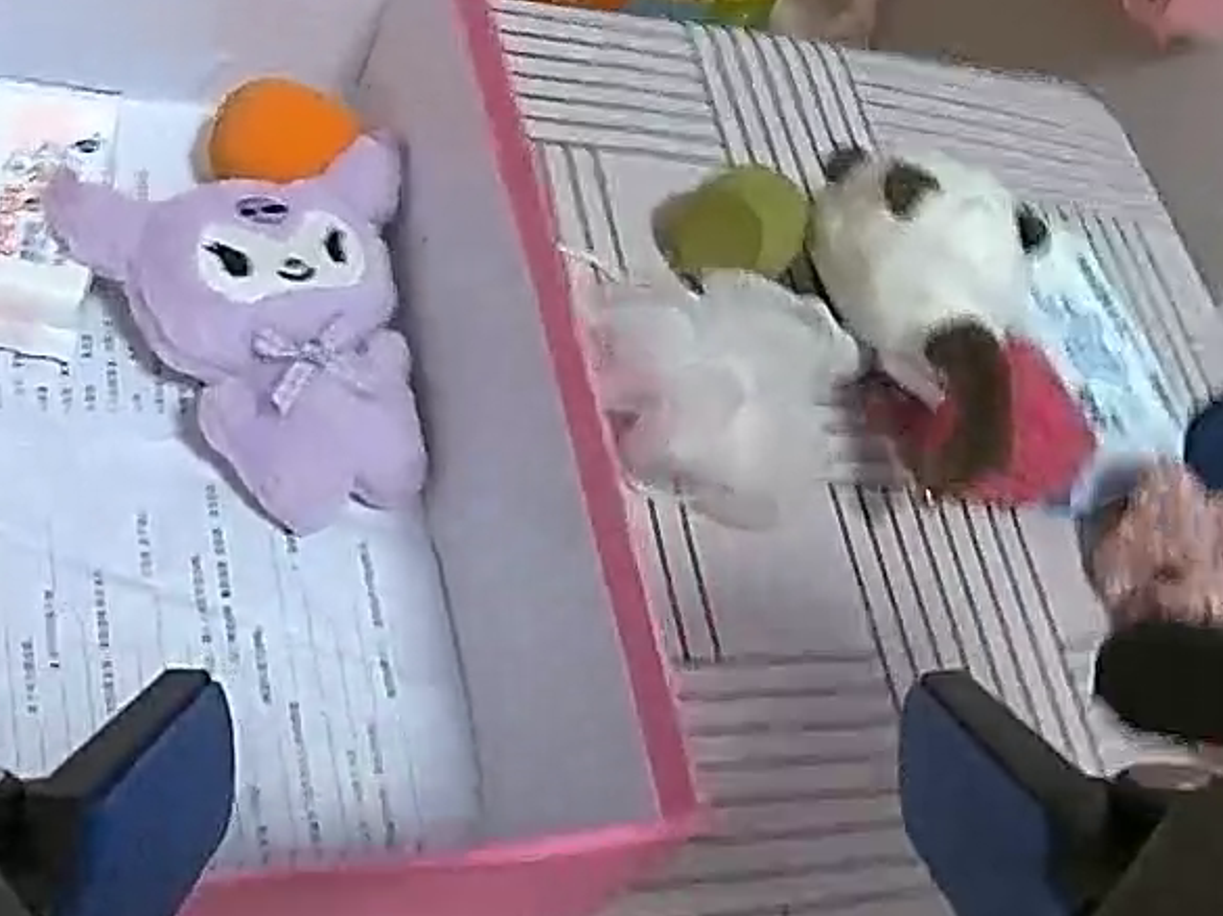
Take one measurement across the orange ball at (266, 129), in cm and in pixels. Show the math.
Actual size: about 4.3 cm
Edges: (211, 125), (359, 136)
Apparent size = sqrt((359 - 211)^2 + (136 - 125)^2) = 148 px
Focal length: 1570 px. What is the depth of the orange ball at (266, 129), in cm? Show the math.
Depth = focal length * actual size / apparent size = 1570 * 4.3 / 148 = 45.6 cm
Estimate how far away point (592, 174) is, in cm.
52.6
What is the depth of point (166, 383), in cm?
41.5
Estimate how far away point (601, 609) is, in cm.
31.9
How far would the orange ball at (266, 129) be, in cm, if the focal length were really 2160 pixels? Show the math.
Depth = focal length * actual size / apparent size = 2160 * 4.3 / 148 = 62.8 cm
